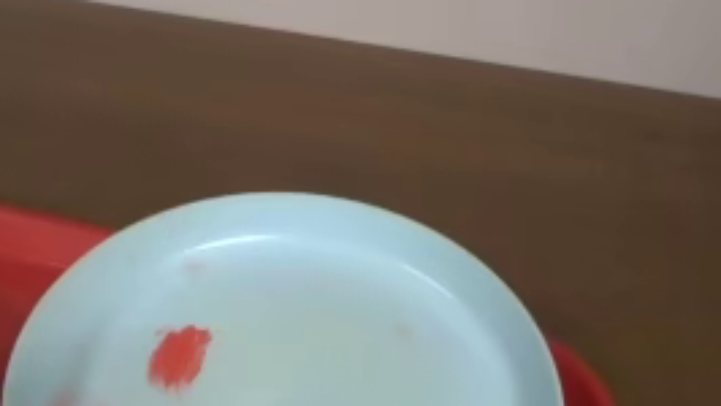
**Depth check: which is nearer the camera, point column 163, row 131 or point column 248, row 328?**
point column 248, row 328

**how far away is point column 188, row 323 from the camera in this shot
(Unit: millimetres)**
353mm

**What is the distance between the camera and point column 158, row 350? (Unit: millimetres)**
340mm

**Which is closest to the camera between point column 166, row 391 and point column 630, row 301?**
point column 166, row 391

